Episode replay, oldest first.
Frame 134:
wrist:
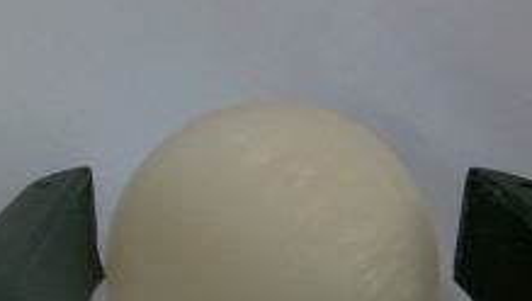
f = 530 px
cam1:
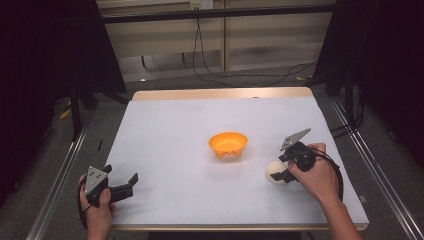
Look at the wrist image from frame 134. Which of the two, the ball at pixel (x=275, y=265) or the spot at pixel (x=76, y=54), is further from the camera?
The spot at pixel (x=76, y=54)
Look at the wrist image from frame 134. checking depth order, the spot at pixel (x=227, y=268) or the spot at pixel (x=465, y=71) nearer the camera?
The spot at pixel (x=227, y=268)
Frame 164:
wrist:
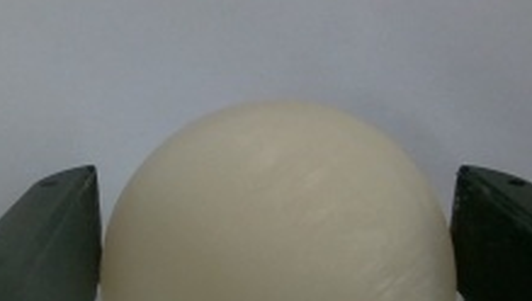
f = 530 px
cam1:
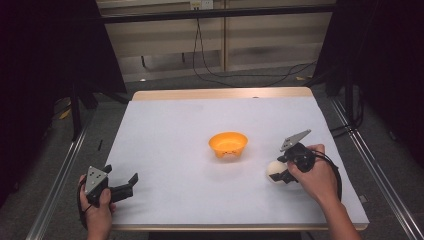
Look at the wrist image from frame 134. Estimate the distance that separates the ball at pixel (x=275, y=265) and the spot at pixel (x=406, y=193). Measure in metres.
0.026 meters
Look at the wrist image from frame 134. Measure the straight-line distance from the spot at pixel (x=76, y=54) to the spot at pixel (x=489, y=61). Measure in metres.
0.115 meters
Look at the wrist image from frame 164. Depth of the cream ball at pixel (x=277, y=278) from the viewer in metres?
0.079 meters
